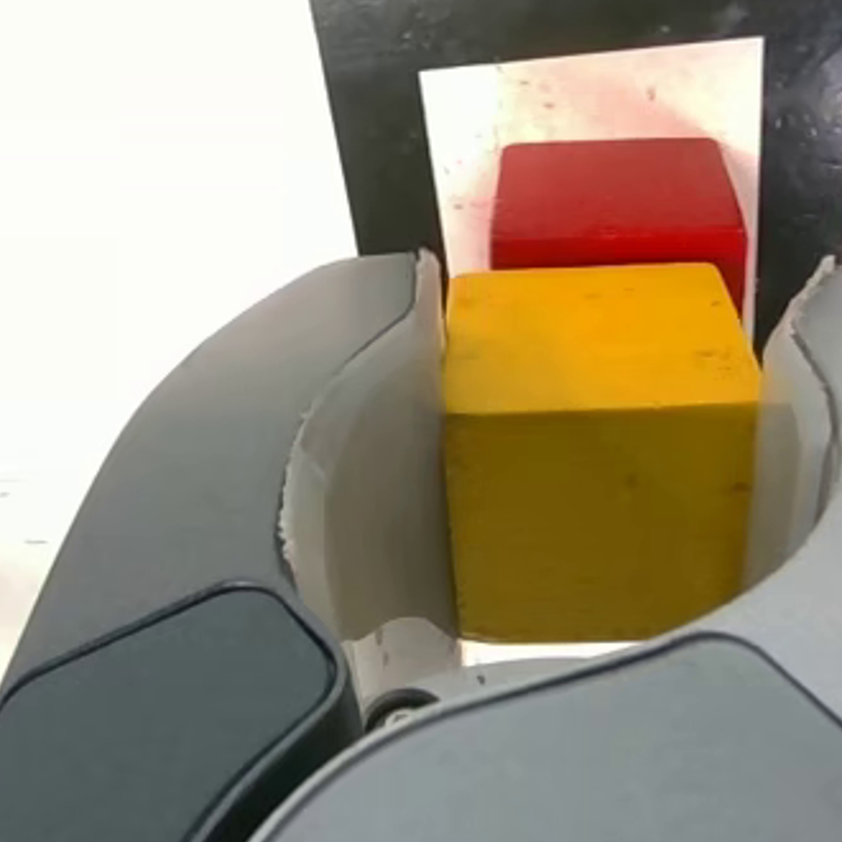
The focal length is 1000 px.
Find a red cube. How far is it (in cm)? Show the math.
Pixel: (608, 200)
Endpoints: (499, 186), (743, 227)
Size in the image = √((743 − 499)² + (227 − 186)²) = 247 px
Physical size ≈ 4.2 cm
Distance from the camera = focal length × physical size / size in the image = 1000 × 4.2 / 247 = 17.0 cm
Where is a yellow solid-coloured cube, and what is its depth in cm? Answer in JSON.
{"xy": [552, 557], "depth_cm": 12.4}
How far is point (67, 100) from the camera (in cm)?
19.4
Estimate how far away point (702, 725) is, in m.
0.058
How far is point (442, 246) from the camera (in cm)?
20.3
